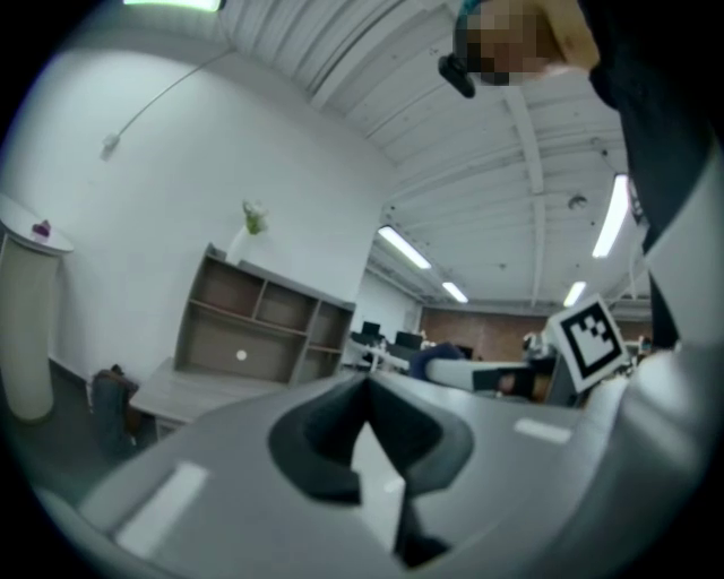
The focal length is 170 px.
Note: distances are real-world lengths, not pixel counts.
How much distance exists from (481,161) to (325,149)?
1.453 meters

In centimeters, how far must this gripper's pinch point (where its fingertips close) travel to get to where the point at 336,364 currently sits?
101.7

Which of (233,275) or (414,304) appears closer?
(233,275)

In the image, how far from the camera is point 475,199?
5.506ft

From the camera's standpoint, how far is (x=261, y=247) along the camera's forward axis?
0.845 metres

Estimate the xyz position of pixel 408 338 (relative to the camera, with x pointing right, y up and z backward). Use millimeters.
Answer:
(845, -901, -3020)

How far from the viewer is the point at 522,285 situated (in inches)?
122.66

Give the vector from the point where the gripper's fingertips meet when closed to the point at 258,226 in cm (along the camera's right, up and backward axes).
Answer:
(-52.4, 36.7, -62.7)

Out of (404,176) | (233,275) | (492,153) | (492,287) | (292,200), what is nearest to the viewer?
(233,275)

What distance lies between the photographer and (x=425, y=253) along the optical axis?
329.8cm

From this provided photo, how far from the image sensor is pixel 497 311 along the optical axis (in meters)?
4.285

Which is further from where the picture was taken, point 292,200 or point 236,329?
point 292,200

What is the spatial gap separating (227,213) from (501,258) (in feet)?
12.122

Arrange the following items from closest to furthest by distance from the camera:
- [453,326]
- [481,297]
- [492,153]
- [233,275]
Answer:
1. [233,275]
2. [492,153]
3. [481,297]
4. [453,326]

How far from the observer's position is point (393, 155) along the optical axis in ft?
4.889

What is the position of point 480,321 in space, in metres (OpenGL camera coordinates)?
(3.648, -0.991, -4.662)

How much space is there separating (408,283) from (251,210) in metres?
4.746

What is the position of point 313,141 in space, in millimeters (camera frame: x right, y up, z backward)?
(-363, 1097, -999)

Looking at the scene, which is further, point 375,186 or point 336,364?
point 375,186

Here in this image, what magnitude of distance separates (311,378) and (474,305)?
17.631 feet

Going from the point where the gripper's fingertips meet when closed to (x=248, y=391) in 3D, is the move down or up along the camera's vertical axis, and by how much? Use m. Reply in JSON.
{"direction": "down", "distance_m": 0.417}

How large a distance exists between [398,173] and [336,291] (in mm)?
1564

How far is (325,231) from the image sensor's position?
3.599 feet

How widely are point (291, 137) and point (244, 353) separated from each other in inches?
55.43

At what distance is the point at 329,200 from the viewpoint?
43.75 inches

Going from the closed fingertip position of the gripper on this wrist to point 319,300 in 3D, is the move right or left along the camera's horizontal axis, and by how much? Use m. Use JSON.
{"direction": "left", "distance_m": 0.250}

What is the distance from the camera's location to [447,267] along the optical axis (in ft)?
11.676
